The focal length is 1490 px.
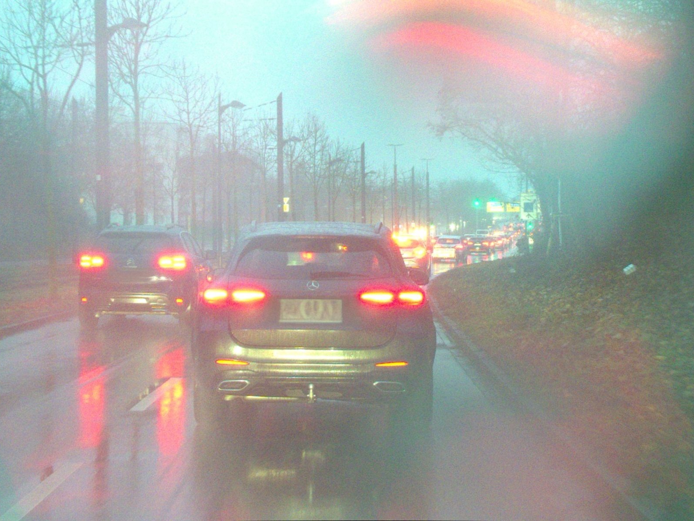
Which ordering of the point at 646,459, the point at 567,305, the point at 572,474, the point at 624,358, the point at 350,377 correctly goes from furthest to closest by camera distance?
the point at 567,305
the point at 624,358
the point at 350,377
the point at 572,474
the point at 646,459

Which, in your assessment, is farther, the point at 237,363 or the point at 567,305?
the point at 567,305

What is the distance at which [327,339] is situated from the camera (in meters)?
10.5

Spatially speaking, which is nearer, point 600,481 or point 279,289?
point 600,481

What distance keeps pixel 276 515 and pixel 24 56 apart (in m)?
20.1

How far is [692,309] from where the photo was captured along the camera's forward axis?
634 inches

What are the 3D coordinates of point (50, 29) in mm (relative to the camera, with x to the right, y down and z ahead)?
(-6084, -4691, 30473)

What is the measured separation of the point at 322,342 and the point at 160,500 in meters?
1.57

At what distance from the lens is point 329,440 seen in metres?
10.4

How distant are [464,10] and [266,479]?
38114 millimetres

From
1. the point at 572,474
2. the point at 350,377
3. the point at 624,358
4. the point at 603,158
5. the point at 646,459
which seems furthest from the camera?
the point at 603,158

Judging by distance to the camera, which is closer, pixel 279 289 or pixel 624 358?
pixel 279 289

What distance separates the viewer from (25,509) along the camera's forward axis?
818cm

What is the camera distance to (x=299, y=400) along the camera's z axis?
10472mm

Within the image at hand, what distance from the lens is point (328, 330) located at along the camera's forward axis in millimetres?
10514

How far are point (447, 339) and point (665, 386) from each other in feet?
7.46

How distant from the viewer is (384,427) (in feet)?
34.3

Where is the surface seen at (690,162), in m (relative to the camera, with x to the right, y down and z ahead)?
(7.63, -2.16, 32.99)

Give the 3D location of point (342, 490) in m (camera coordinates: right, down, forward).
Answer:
(-0.04, 1.61, 10.47)

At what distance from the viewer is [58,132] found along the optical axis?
29.7 meters

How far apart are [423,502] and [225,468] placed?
1.41 metres

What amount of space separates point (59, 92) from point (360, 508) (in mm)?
20535

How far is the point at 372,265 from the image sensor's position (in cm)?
1052
